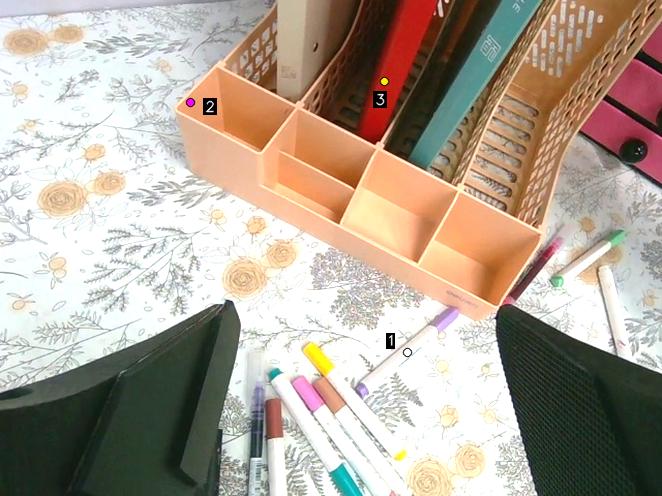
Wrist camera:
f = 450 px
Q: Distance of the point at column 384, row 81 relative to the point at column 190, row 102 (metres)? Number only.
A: 0.169
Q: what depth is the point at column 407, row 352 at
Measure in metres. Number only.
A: 0.393
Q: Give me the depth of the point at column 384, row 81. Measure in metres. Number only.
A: 0.349
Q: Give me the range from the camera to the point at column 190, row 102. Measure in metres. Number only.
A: 0.396
